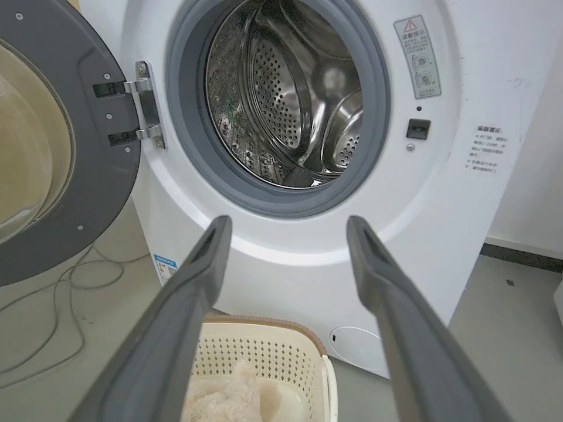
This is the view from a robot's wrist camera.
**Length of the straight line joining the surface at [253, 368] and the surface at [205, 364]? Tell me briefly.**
About 5.4 in, straight-line.

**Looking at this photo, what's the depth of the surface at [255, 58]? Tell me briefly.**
About 29.3 in.

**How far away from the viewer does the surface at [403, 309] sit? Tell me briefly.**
2.8 in, roughly.

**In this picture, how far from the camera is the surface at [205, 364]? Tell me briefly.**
About 21.3 in.

